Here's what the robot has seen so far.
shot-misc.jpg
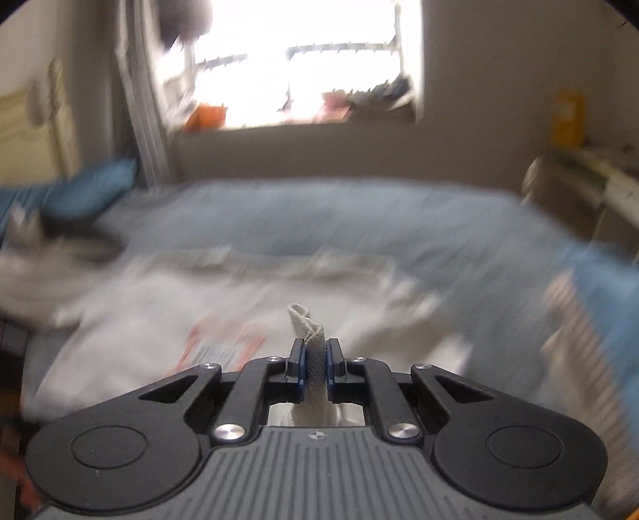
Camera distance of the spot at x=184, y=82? 176.7 cm
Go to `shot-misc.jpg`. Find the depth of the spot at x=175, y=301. 43.6 cm
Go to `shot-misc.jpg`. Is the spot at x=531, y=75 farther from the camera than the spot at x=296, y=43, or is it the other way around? The spot at x=296, y=43
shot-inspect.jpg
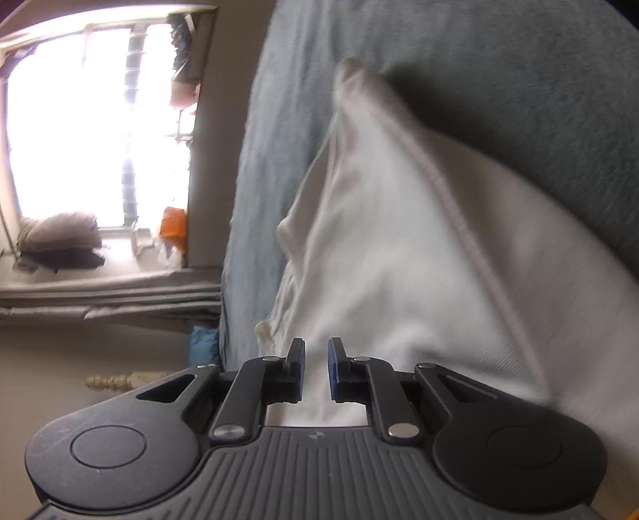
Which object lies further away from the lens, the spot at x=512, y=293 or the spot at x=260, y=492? The spot at x=512, y=293
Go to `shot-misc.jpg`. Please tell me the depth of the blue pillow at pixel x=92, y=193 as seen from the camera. 83.0 cm
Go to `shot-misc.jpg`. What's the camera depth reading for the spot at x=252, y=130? 139.3 cm
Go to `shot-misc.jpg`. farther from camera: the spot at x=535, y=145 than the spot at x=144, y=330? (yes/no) Yes
